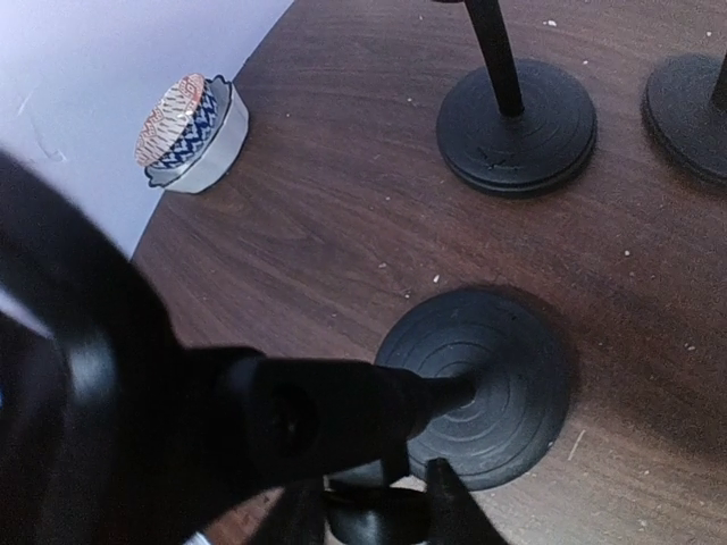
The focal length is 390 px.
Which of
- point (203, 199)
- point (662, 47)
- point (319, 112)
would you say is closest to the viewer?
point (662, 47)

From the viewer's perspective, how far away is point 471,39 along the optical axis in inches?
11.06

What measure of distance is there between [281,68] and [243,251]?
0.733ft

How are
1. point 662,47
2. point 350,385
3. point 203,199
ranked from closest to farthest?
point 350,385 < point 662,47 < point 203,199

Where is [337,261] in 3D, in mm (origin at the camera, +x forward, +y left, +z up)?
(276, 22, 6)

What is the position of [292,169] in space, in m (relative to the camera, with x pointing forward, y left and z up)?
(0.327, 0.067, 0.088)

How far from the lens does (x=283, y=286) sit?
0.958 feet

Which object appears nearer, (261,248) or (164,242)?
(261,248)

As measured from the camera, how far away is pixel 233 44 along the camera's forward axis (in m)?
0.45

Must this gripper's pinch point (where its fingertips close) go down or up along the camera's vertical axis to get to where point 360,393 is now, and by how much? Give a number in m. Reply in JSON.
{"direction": "up", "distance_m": 0.029}

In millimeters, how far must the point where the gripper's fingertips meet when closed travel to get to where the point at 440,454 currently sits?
113

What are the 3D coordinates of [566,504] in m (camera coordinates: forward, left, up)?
(0.163, -0.107, -0.127)

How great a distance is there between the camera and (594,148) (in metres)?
0.21

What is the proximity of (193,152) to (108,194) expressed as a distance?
17.9 cm

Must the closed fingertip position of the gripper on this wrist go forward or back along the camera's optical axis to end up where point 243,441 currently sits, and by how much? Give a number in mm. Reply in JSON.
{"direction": "back", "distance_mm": 42}

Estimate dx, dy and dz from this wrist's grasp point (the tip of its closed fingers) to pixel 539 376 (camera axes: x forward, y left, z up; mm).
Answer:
(88, -86, 0)

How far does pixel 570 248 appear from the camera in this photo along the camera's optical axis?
0.20 m

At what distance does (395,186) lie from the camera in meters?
0.27

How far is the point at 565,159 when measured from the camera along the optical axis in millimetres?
204

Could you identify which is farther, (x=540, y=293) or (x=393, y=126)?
(x=393, y=126)

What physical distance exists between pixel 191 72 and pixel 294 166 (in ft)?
0.86

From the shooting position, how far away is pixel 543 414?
17.4 centimetres

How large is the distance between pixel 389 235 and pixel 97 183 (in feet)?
1.27

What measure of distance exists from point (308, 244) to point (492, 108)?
16.7 centimetres

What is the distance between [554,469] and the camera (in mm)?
173

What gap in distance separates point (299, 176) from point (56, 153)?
31.7 cm

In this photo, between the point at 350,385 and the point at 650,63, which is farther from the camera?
the point at 650,63
